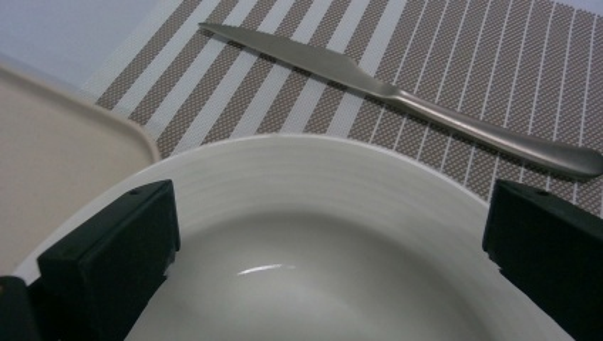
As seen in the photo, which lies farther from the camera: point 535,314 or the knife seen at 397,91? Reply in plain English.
From the camera's viewpoint, the farther of point 535,314 and the knife seen at 397,91 is the knife seen at 397,91.
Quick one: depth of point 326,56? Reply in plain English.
Along the camera's viewing axis, point 326,56 is 18.2 cm out.
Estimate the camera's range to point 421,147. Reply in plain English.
Point 421,147 has a depth from the camera of 16.1 cm.
